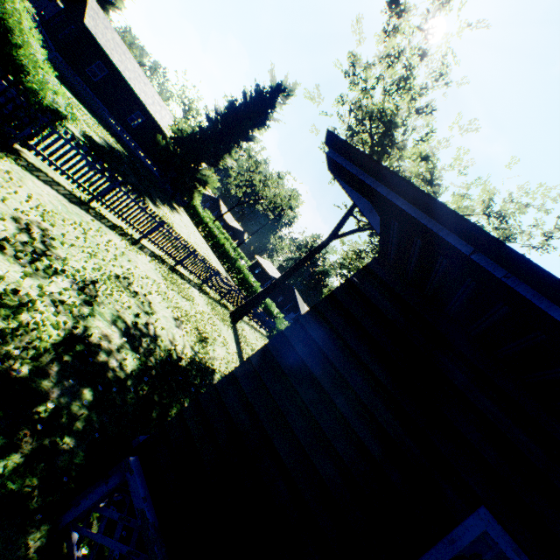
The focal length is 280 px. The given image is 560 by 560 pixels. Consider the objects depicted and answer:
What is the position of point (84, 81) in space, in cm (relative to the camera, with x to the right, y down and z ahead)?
(-1840, -1865, 2634)

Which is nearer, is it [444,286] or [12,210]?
[444,286]

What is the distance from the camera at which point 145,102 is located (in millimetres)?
29438

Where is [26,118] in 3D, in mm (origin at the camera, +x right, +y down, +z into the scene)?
(-6909, -4403, 7637)

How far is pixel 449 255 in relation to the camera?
5.99 feet

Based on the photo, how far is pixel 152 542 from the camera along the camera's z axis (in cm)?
252

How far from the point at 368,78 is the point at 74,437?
23.4 m

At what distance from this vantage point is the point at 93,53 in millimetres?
25406

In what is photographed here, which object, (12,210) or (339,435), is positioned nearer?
(339,435)

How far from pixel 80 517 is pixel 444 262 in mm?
4442

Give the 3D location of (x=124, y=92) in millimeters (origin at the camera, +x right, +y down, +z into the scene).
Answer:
(-15835, -19135, 28547)

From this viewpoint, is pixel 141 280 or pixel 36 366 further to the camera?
pixel 141 280

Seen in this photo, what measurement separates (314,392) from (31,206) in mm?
7856

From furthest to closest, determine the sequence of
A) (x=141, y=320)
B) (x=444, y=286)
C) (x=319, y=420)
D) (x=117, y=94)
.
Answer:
(x=117, y=94) → (x=141, y=320) → (x=319, y=420) → (x=444, y=286)

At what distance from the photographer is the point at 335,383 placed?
2.73 m

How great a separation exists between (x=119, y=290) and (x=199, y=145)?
29.3 meters

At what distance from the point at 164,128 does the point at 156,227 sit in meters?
26.5

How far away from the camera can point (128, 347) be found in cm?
613

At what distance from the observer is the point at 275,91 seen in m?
33.1

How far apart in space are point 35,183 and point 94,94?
2757 centimetres

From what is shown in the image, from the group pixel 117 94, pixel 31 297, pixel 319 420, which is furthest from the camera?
pixel 117 94

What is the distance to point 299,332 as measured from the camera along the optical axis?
3.05 metres

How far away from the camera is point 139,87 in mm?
29328
